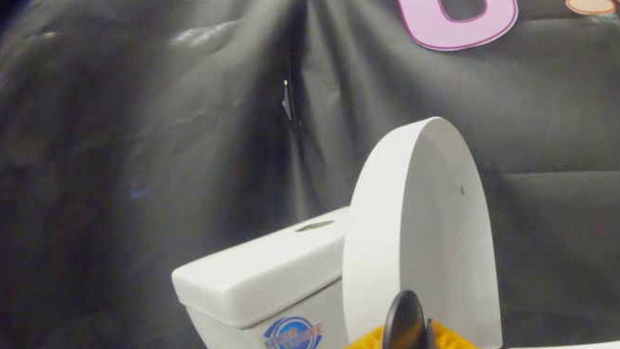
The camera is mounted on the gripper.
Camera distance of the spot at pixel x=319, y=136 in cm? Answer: 71.5 centimeters.
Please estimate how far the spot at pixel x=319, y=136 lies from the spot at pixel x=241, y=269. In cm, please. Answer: 54.8 centimeters.
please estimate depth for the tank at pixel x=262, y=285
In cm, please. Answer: 18.8 centimeters.
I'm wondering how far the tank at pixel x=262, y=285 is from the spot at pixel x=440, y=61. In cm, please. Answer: 64.8 centimeters.
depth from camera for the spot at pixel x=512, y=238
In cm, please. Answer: 51.1 centimeters.
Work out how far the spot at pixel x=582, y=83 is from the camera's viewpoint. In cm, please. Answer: 39.3 centimeters.
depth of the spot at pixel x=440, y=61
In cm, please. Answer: 61.1 centimeters.
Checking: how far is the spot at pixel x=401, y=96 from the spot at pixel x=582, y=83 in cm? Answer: 40.5 centimeters.
